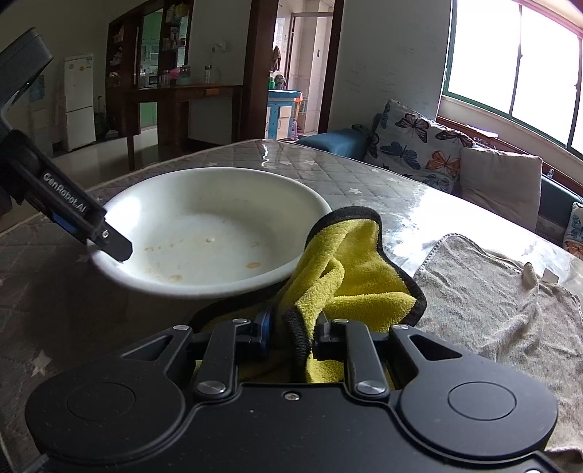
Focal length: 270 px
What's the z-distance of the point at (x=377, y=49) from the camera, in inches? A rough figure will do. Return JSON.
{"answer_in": 57}
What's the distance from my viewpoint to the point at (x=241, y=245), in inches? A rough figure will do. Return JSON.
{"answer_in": 10}
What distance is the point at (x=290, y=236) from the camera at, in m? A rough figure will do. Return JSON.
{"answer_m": 0.26}
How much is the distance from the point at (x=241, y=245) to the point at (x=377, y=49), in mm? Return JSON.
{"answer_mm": 1891}
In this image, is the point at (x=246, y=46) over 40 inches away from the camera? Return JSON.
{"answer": true}
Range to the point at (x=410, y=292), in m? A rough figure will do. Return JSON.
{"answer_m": 0.15}
